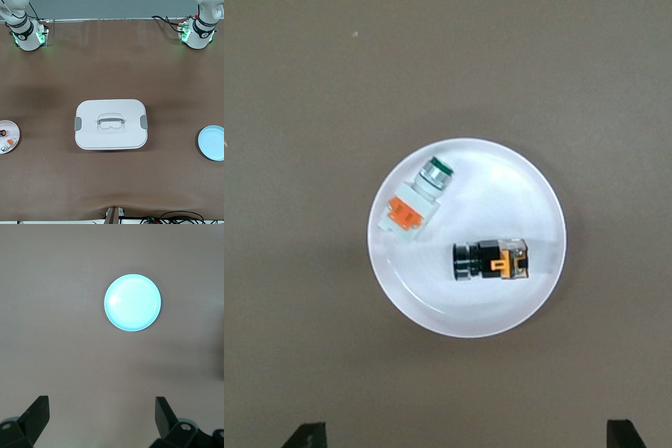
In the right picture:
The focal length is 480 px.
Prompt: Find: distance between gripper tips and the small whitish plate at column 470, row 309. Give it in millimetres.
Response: 298 mm

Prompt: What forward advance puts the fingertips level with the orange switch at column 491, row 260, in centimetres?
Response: 26.0 cm

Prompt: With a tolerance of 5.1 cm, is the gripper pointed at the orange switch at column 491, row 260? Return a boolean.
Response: true

